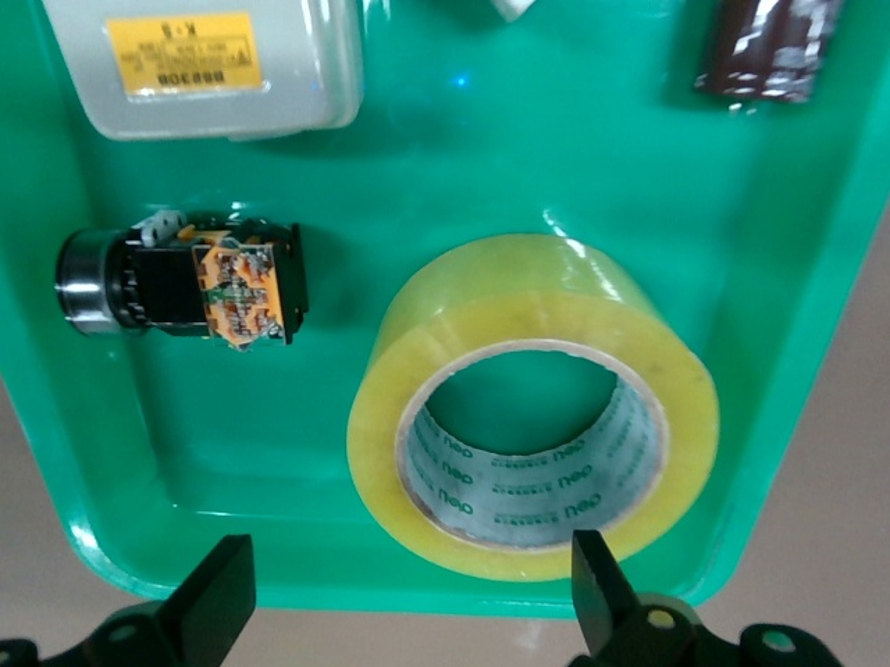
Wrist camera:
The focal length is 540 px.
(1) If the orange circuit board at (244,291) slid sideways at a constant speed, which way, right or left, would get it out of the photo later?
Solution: right
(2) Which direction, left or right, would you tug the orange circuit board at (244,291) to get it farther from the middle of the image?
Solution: left
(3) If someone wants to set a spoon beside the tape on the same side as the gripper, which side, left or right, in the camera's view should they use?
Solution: left
